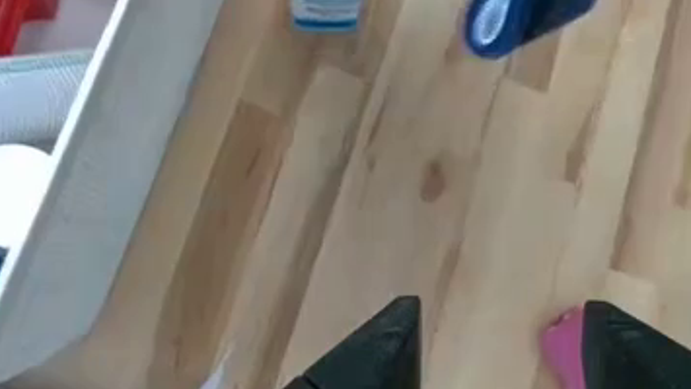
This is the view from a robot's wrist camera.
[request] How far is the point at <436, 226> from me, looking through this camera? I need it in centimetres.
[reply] 47.1
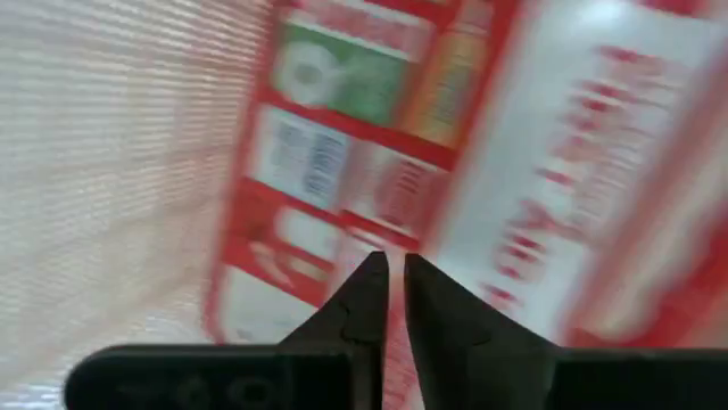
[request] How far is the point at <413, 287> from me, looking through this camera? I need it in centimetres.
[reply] 9.0
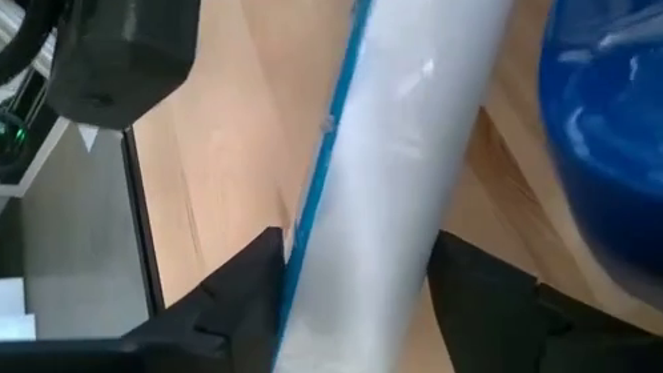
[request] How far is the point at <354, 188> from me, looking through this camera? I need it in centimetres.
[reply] 9.1
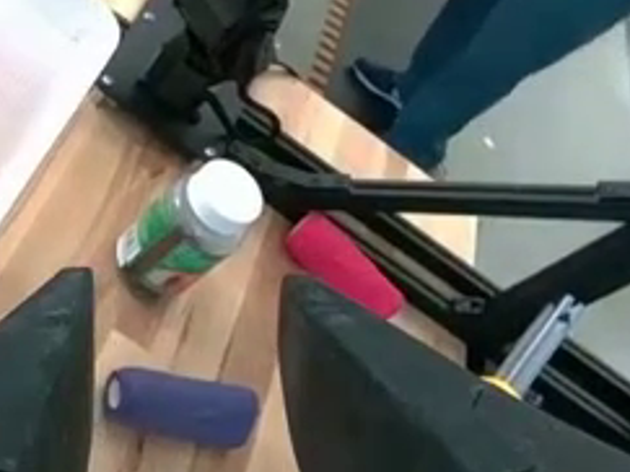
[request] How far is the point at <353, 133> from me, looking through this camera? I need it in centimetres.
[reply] 90.4
